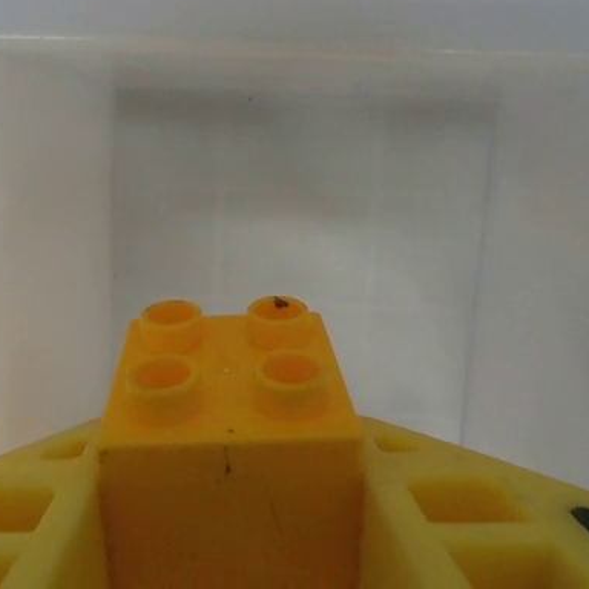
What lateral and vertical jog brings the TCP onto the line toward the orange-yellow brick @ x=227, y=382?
Adjust 0.001 metres to the left and 0.016 metres up.
